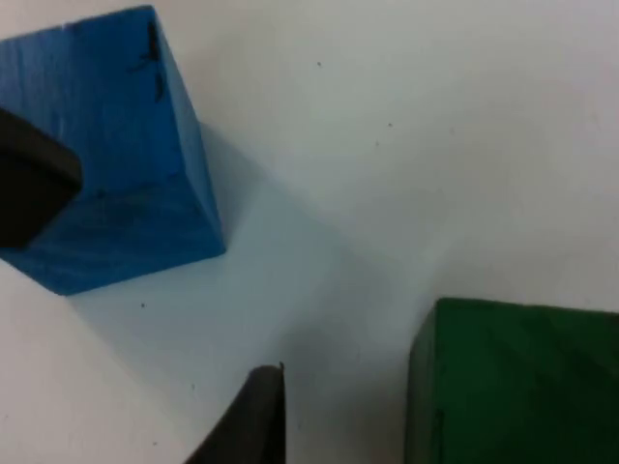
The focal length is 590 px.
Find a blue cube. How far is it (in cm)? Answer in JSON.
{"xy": [95, 82], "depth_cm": 13.3}
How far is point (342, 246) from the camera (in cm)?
16.7
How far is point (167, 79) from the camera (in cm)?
13.3
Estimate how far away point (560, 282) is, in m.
0.161
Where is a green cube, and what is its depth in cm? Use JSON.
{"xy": [515, 382], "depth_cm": 10.4}
